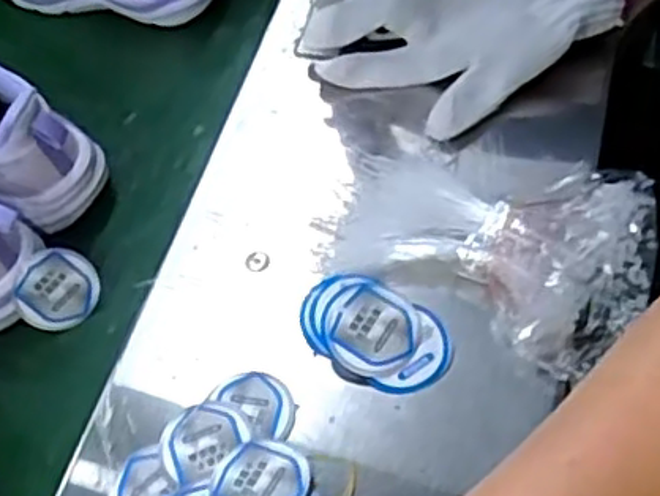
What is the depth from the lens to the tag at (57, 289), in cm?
53.4
